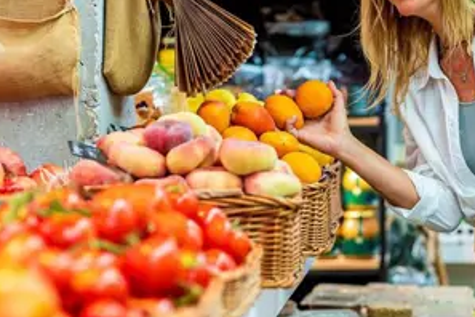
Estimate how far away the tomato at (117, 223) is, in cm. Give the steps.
Endpoints: (93, 220), (141, 220)
Real span ~ 5.4 cm
Apparent span = 141 - 93 = 48 px
Focal length ~ 1210 px
Distance from the camera = focal length * real span / apparent span = 1210 * 5.4 / 48 = 136.1 cm
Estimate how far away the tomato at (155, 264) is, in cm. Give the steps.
Endpoints: (121, 270), (190, 271)
Real span ~ 7.0 cm
Apparent span = sqrt((190 - 121)**2 + (271 - 270)**2) = 69 px
Distance from the camera = focal length * real span / apparent span = 1210 * 7.0 / 69 = 122.8 cm
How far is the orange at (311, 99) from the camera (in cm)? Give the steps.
Endpoints: (293, 98), (334, 98)
Real span ~ 8.7 cm
Apparent span = 334 - 293 = 41 px
Distance from the camera = focal length * real span / apparent span = 1210 * 8.7 / 41 = 256.8 cm
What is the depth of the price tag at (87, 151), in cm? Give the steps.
Endpoints: (68, 147), (105, 154)
Real span ~ 6.3 cm
Apparent span = sqrt((105 - 68)**2 + (154 - 147)**2) = 38 px
Distance from the camera = focal length * real span / apparent span = 1210 * 6.3 / 38 = 200.6 cm
